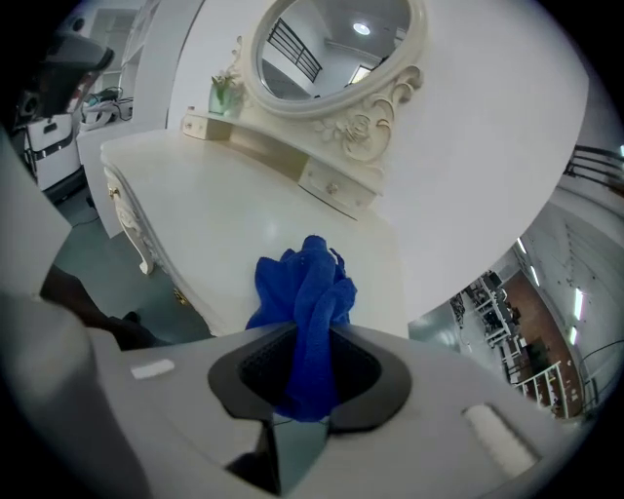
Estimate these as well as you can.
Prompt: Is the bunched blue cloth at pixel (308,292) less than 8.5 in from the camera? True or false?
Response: True

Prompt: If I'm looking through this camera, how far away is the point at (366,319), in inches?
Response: It's about 6.5 in away.

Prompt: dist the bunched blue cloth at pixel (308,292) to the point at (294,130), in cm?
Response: It comes to 46.9 cm.

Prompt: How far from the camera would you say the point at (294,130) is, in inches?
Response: That's 14.3 in.

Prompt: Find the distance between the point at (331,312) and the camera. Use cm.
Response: The camera is 9.8 cm from the point at (331,312).

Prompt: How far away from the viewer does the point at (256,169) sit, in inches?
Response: Somewhere near 13.0 in.

